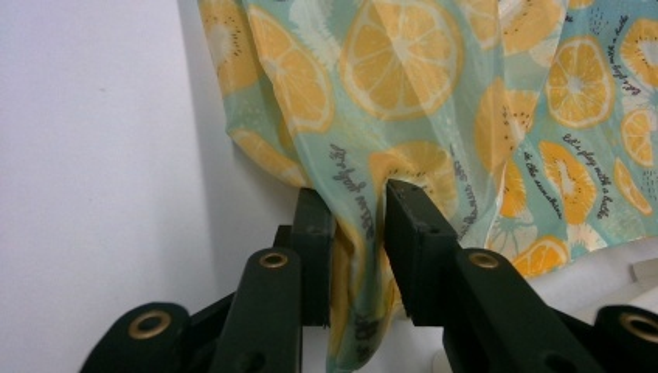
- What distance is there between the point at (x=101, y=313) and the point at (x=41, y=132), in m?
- 0.060 meters
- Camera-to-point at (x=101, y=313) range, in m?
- 0.095 meters
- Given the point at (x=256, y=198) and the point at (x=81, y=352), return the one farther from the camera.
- the point at (x=256, y=198)
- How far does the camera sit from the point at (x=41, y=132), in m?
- 0.105 meters
